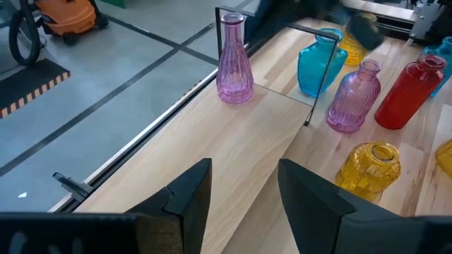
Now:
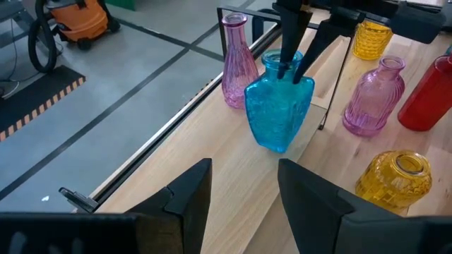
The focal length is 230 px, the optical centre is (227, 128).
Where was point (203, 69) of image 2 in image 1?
[192, 70]
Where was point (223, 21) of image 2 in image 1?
[221, 19]
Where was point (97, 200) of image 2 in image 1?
[92, 184]
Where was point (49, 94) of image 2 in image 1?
[29, 88]
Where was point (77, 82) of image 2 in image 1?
[61, 76]
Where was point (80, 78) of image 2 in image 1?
[65, 73]
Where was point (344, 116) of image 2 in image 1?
[327, 114]
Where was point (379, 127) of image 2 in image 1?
[358, 124]
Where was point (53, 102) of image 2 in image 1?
[34, 96]
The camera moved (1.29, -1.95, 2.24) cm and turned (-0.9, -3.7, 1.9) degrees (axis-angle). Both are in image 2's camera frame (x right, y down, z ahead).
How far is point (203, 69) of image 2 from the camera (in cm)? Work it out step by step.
Match in image 1: (192, 70)
Lens distortion: small
With the camera's turn undone = (192, 70) rotated by (0.9, 3.7, -1.9) degrees = (205, 68)
Shift in x = 205 - 203 = 2 px, too small to triangulate
Estimated depth ≈ 194.1 cm
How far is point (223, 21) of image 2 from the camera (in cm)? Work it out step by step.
Match in image 1: (221, 19)
Lens distortion: small
With the camera's turn undone = (221, 19) rotated by (0.9, 3.7, -1.9) degrees = (232, 15)
Shift in x = 232 - 223 = 9 px, too small to triangulate
Estimated depth ≈ 30.0 cm
